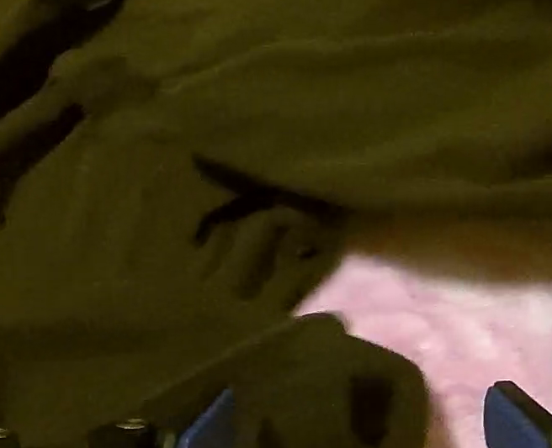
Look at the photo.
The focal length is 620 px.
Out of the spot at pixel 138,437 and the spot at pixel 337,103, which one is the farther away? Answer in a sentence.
Out of the spot at pixel 138,437 and the spot at pixel 337,103, the one further from the camera is the spot at pixel 337,103.
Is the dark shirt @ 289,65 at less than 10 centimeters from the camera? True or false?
false
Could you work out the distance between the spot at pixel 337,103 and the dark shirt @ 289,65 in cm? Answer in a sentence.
Measured point to point, the spot at pixel 337,103 and the dark shirt @ 289,65 are 2.2 centimeters apart.
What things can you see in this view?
Rumpled dark olive cloth, a soft pink surface, and some blurry dark shapes along the bottom edge.
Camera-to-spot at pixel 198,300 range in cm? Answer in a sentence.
The estimated depth of the spot at pixel 198,300 from the camera is 20.1 centimeters.
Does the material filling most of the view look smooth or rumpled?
Rumpled, with folds
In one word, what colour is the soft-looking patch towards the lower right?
Pink
